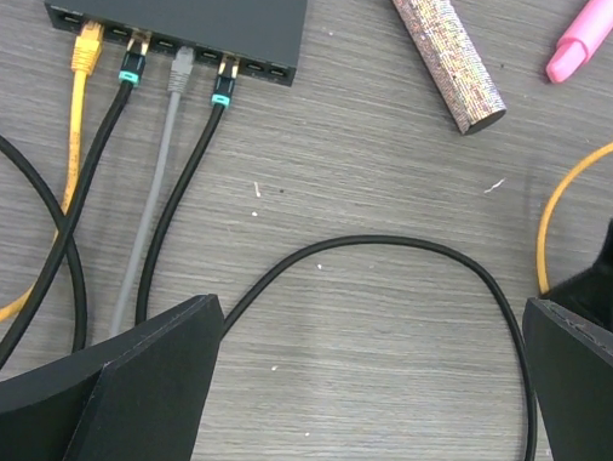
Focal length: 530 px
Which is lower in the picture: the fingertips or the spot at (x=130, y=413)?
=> The spot at (x=130, y=413) is lower in the picture.
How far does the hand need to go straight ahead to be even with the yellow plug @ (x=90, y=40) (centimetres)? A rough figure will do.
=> About 23 centimetres along the axis.
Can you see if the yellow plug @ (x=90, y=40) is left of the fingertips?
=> Yes
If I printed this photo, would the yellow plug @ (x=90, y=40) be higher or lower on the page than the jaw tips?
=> In the photo, the yellow plug @ (x=90, y=40) appears higher than the jaw tips.
